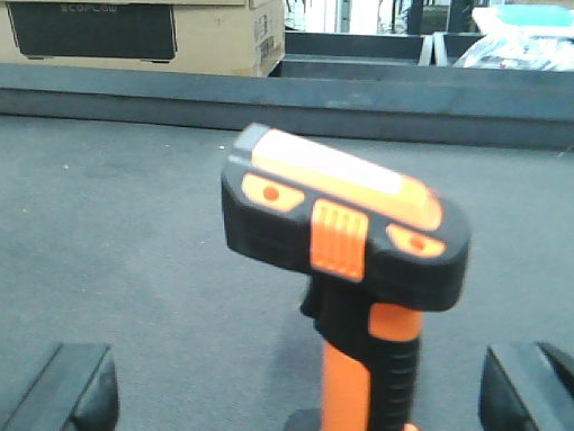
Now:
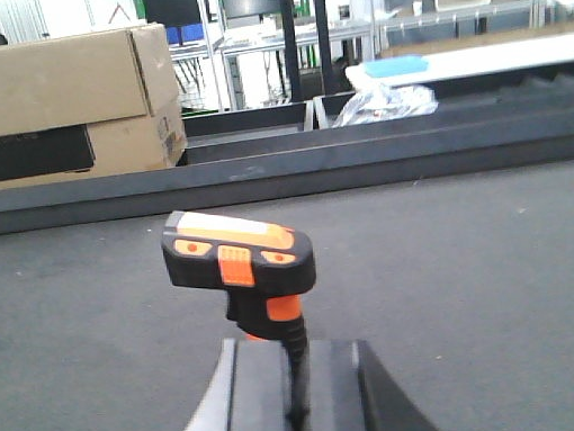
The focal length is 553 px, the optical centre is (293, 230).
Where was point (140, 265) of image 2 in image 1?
[201, 187]
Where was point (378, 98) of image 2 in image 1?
[512, 45]
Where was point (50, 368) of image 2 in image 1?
[65, 295]
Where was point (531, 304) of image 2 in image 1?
out of view
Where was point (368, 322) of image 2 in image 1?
[486, 337]
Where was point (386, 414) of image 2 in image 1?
on the gripper
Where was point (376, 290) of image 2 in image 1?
[500, 292]
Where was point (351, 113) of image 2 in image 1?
[476, 57]
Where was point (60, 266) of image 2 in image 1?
[112, 168]
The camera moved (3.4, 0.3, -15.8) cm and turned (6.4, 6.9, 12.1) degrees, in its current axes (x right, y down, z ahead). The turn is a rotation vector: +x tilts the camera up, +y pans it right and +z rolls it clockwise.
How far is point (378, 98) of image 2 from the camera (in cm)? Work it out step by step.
In image 1: (512, 45)
Lens distortion: small
With the camera's turn undone = (512, 45) rotated by (-6.4, -6.9, -12.1) degrees = (399, 84)
Parallax in x = 399 − 378 = 21 px
Pixels from centre = 399 − 293 = 106 px
Depth = (focal length × move right − pixels from centre × move ahead) ÷ parallax = (553 × 3.4 − 106 × (-15.8)) ÷ 21 = (1880.2 − (-1674.8)) ÷ 21 = 3555 ÷ 21 = 169.3 cm
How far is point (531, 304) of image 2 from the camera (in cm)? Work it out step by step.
In image 1: out of view, so can't triangulate
Depth ≈ 55.7 cm
